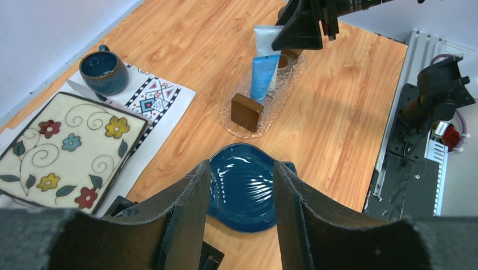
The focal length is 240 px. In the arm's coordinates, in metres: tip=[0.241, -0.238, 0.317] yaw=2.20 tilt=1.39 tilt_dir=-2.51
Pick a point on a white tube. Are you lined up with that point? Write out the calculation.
White tube: at (266, 32)
Where the gripper would land, going straight down: (241, 230)
Error right in the picture: about 0.037 m
Error up in the picture: about 0.276 m
Picture right, in the arm's axes = (cos(yaw), sin(yaw)) = (cos(2.20), sin(2.20)) = (-0.589, 0.808)
Picture up, in the arm's axes = (-sin(yaw), cos(yaw)) = (-0.808, -0.589)
Move = error right * picture right + error up * picture up = 0.037 * (-0.589, 0.808) + 0.276 * (-0.808, -0.589) = (-0.245, -0.133) m
Target = tip + move = (0.241, -0.238) + (-0.245, -0.133) = (-0.004, -0.371) m
Length of the move = sqrt((-0.245)^2 + (-0.133)^2) = 0.279 m
Lined up (within 0.02 m)? 0.279 >= 0.02, so no
